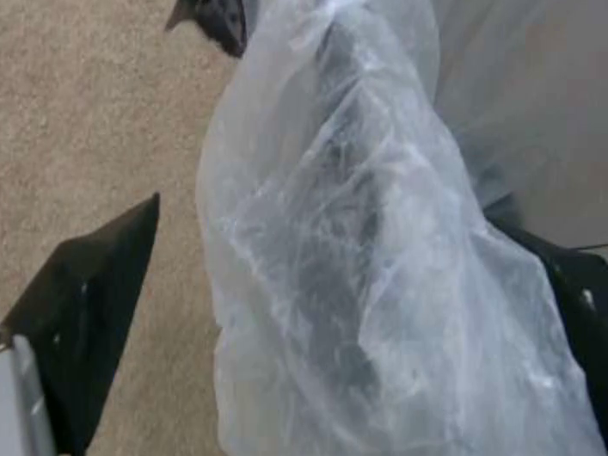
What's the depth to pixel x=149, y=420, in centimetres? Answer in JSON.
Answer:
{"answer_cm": 30.4}
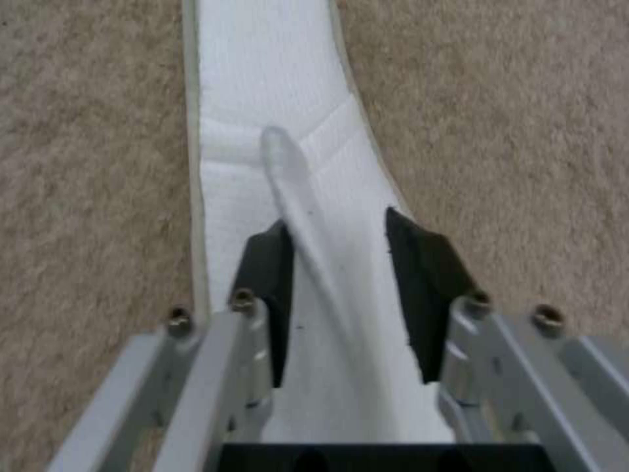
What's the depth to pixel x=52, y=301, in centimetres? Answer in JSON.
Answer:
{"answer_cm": 13.4}
